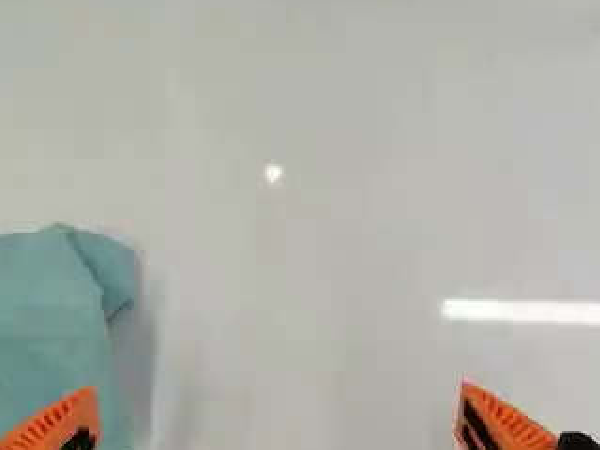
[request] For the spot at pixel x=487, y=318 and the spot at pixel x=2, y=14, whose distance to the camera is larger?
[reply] the spot at pixel x=2, y=14
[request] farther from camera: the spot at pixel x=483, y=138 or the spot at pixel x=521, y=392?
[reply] the spot at pixel x=483, y=138
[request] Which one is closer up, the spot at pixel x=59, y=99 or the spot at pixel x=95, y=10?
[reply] the spot at pixel x=59, y=99
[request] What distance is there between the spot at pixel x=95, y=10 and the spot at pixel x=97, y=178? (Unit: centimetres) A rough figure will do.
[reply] 23 centimetres
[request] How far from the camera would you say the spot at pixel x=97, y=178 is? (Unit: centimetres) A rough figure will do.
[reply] 37 centimetres
